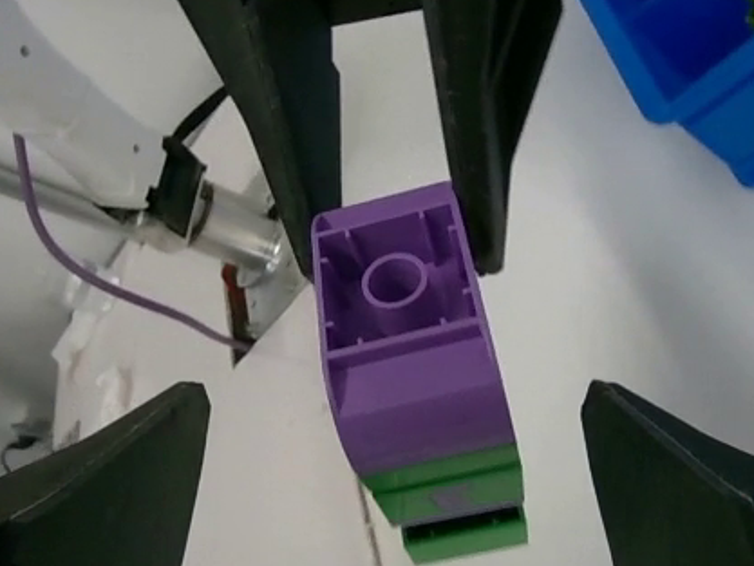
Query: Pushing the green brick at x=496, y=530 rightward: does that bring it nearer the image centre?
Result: No
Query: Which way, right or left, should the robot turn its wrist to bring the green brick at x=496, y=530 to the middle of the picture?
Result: Right
